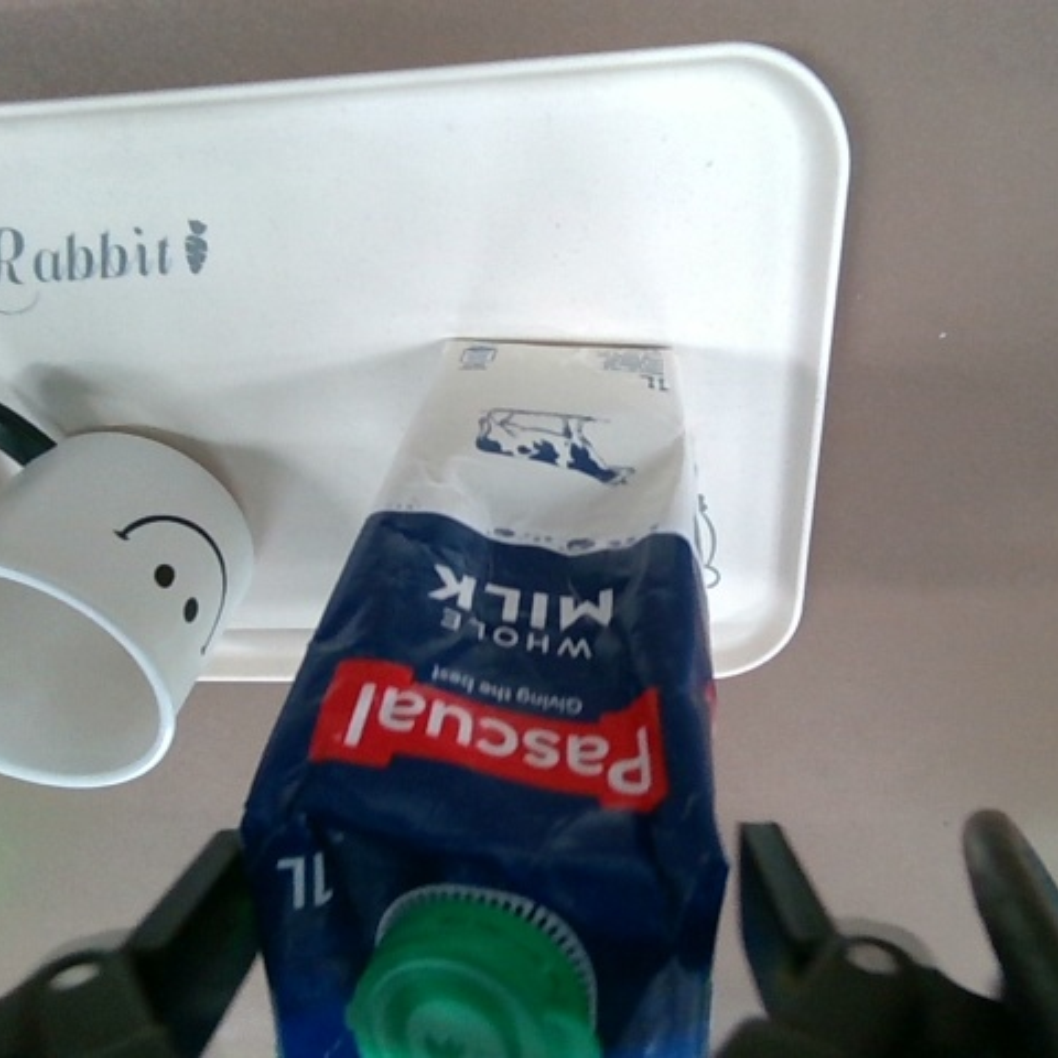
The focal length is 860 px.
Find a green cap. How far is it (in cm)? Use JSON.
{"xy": [474, 975], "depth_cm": 11.1}
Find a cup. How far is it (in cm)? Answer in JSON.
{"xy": [38, 638], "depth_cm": 29.3}
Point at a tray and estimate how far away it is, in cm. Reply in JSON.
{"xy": [234, 274], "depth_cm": 26.8}
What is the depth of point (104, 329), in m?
0.281
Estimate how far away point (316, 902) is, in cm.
12.4
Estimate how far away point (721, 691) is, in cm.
36.2
